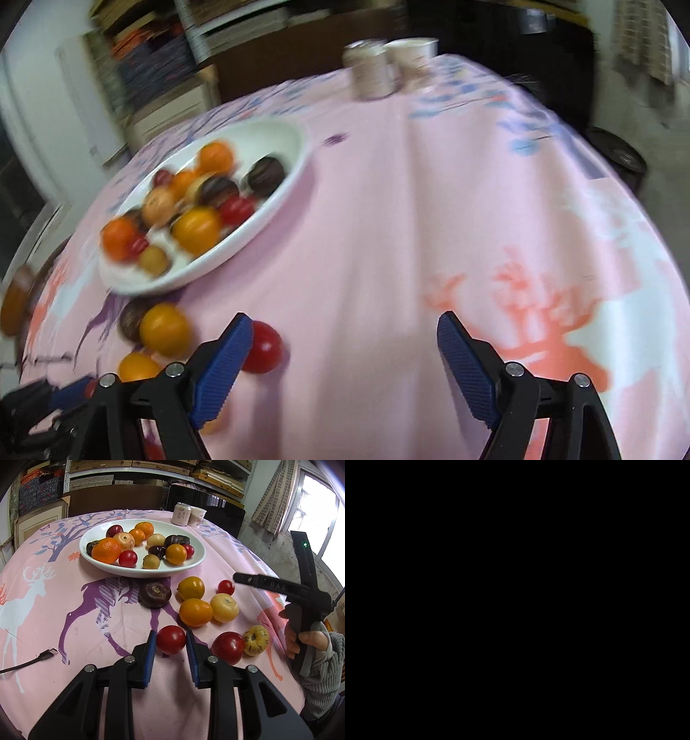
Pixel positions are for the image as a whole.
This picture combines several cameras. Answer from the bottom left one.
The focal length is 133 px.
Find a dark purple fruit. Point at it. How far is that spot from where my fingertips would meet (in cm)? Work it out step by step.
Where the fingertips would meet: pixel (170, 636), depth ≈ 13.1 cm
Dark purple fruit: pixel (155, 594), depth ≈ 16.4 cm
Ahead = object depth - fingertip depth = 16.4 - 13.1 = 3.3 cm
Right of the fingertips ≈ -1.8 cm
Down from the fingertips ≈ -4.4 cm
Distance = √(ahead² + right² + down²) = √(3.3² + (-1.8)² + (-4.4)²) = 5.8 cm
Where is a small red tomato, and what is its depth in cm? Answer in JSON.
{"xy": [171, 639], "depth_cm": 11.3}
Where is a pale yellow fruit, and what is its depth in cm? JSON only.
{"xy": [225, 607], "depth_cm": 15.8}
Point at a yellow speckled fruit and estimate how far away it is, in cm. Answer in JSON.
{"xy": [256, 640], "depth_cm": 13.1}
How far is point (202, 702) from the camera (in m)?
0.10
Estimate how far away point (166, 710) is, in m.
0.09
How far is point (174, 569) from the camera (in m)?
0.17
